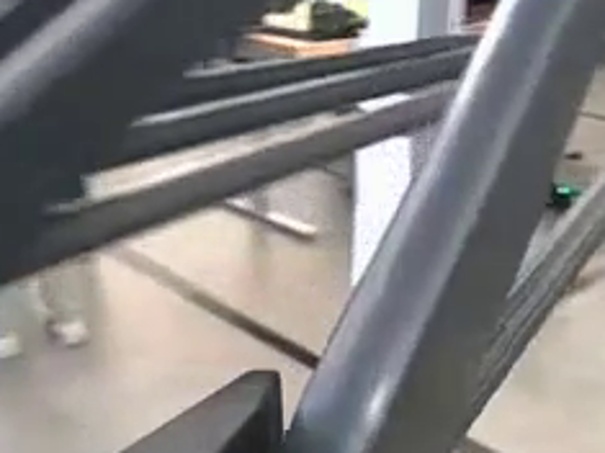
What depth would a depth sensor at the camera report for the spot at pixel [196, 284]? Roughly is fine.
approx. 3.0m
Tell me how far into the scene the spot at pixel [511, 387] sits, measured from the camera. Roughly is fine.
approx. 2.3m
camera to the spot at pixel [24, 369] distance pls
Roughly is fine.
approx. 2.5m
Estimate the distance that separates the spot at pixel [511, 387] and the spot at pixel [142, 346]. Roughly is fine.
approx. 1.1m
